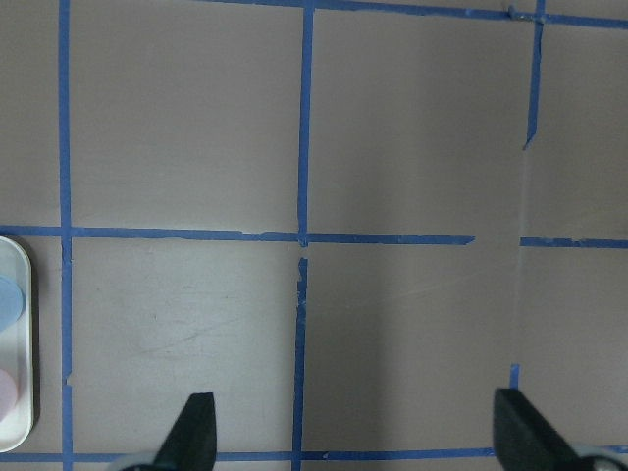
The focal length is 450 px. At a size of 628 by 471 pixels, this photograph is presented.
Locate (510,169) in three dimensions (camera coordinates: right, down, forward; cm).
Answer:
(21.0, -7.4, 49.2)

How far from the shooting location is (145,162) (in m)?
0.465

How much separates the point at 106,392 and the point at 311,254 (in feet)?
0.855

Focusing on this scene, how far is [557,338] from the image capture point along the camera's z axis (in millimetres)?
511

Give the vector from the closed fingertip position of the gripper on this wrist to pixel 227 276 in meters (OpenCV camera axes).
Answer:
(-0.107, -0.016, 0.319)

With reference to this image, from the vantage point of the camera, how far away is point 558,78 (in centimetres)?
48.8

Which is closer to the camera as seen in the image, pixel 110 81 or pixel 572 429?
pixel 110 81

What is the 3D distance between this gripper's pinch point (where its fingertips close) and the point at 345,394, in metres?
0.358

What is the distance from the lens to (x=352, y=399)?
0.499 m

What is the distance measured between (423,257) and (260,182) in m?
0.192

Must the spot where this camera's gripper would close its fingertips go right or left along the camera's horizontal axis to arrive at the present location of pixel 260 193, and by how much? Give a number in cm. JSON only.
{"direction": "left", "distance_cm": 7.1}

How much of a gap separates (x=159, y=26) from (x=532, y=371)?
0.543 meters

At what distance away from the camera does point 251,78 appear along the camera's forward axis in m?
0.466

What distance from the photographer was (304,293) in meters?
0.487

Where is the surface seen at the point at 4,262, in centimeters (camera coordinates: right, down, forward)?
(-31.6, 2.5, 45.9)

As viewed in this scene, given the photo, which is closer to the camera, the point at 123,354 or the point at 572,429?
the point at 123,354

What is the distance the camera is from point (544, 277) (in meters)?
0.504

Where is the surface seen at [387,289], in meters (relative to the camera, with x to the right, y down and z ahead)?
(0.076, 0.057, 0.493)

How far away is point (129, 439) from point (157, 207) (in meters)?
0.250

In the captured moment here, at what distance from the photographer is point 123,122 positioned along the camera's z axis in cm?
46.0

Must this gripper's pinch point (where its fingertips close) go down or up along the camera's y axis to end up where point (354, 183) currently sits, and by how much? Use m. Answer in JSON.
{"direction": "up", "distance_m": 0.115}

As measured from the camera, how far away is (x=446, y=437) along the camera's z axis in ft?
1.674

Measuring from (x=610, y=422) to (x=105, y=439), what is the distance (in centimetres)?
56.7

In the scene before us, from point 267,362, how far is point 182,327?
0.322 feet
